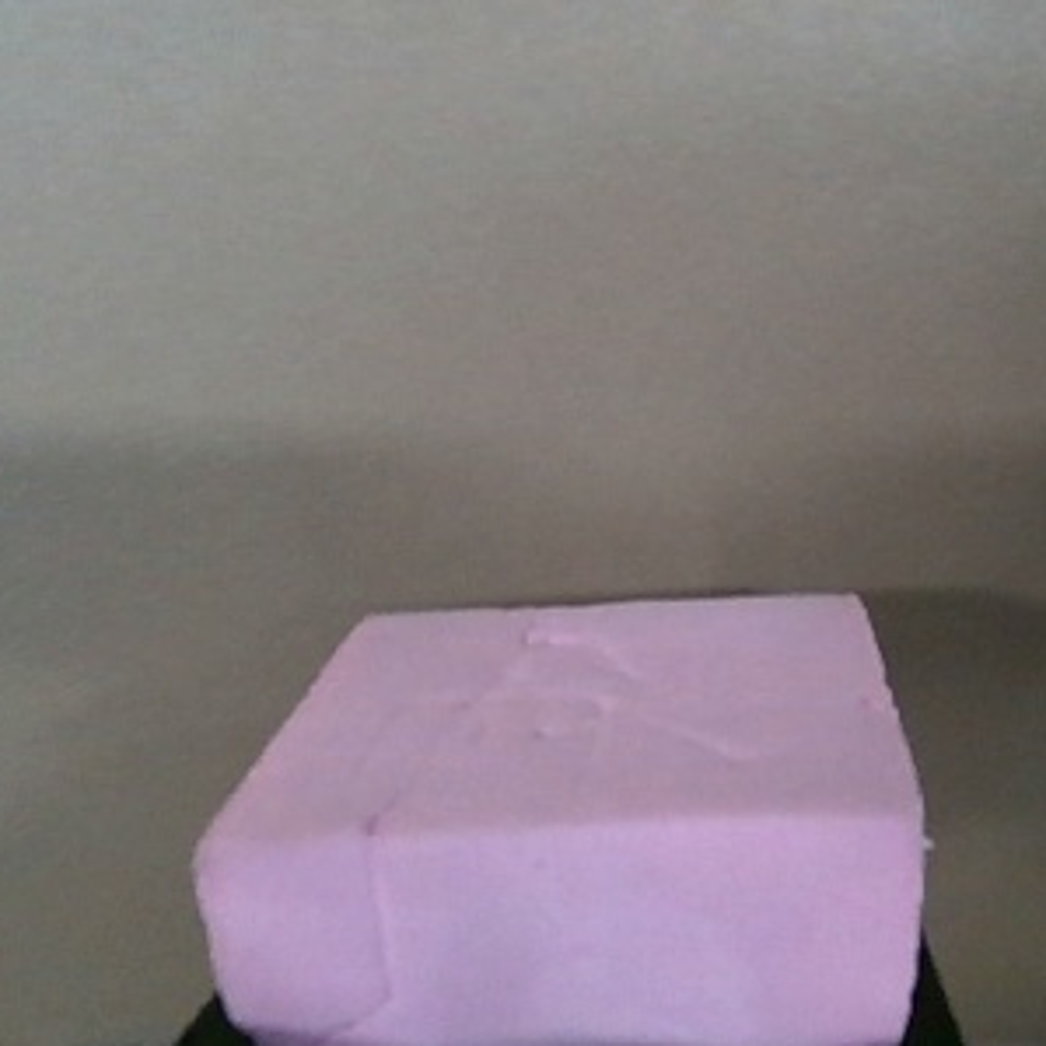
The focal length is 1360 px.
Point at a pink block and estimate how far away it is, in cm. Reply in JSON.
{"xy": [561, 886], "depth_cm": 11.3}
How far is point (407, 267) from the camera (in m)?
0.185
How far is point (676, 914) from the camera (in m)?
0.114
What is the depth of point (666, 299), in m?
0.187
